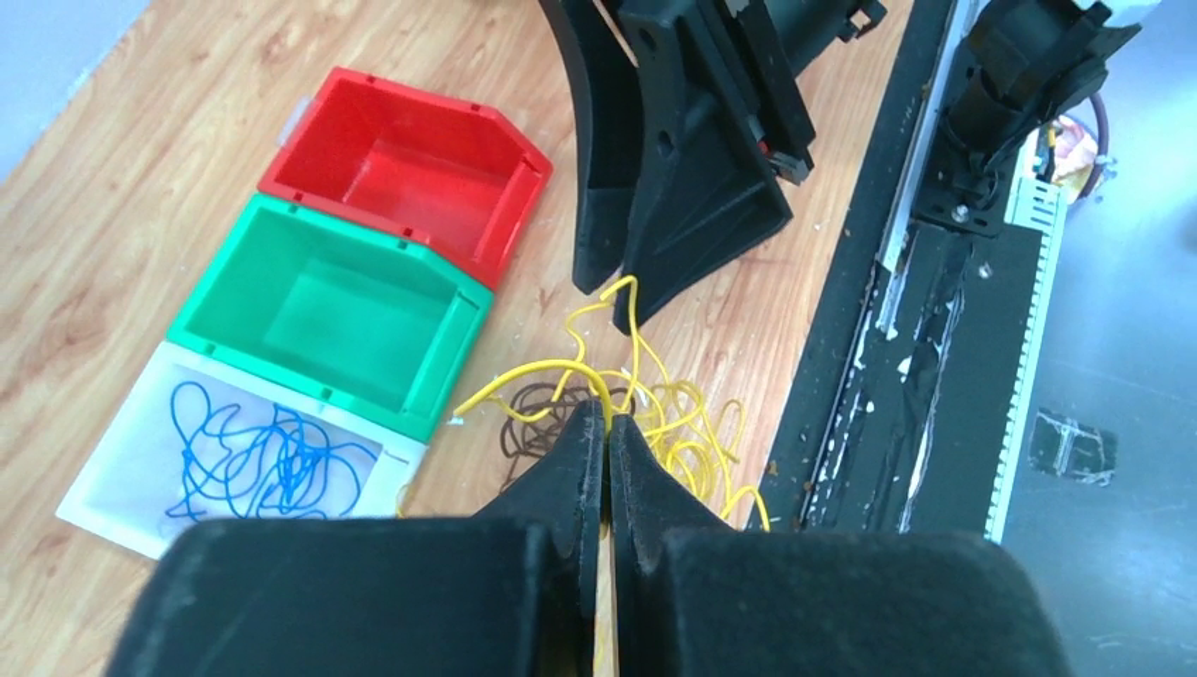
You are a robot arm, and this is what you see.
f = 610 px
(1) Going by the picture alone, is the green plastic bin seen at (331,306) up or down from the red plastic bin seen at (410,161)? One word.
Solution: down
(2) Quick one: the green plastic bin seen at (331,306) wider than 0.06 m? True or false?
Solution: true
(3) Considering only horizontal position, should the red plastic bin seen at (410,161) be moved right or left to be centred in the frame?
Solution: right
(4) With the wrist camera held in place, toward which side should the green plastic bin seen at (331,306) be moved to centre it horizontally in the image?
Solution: right
